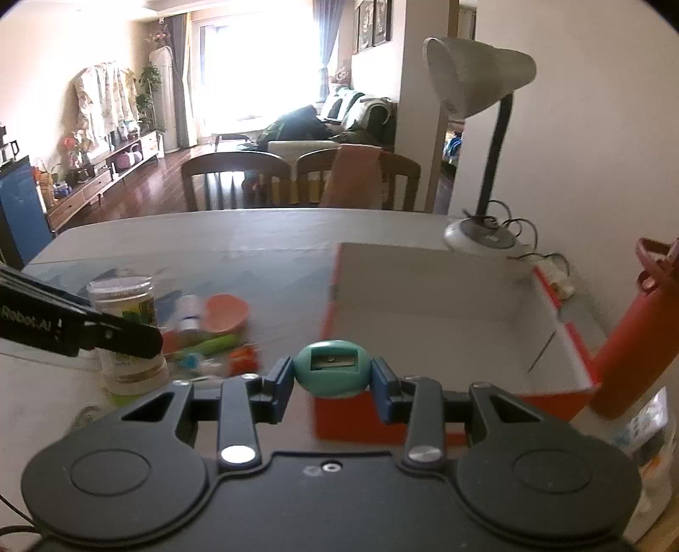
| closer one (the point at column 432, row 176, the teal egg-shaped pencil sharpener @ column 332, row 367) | the teal egg-shaped pencil sharpener @ column 332, row 367 |
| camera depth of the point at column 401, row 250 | 37.2 centimetres |
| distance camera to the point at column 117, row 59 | 225.9 centimetres |
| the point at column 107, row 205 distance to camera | 255.6 centimetres |
